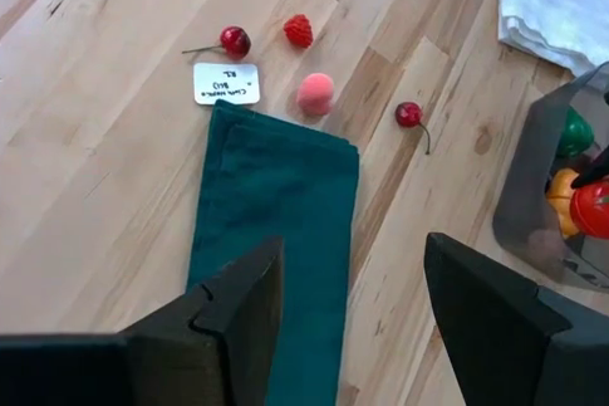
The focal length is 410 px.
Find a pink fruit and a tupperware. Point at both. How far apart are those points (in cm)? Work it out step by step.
Pink fruit: pixel (317, 92), depth ~ 32.5 cm
Tupperware: pixel (573, 181), depth ~ 37.2 cm
Gap across the image ~ 24.5 cm
Depth gap = 37.2 - 32.5 = 4.7 cm
Distance = sqrt(gap across the image**2 + depth gap**2) = sqrt(24.5**2 + 4.7**2) = 24.9 cm
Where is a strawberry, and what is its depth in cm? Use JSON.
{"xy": [296, 33], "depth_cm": 33.8}
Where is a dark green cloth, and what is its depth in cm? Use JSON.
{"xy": [285, 186], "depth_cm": 32.1}
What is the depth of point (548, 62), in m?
0.472
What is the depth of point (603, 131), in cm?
47.7
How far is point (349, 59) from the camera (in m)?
0.372
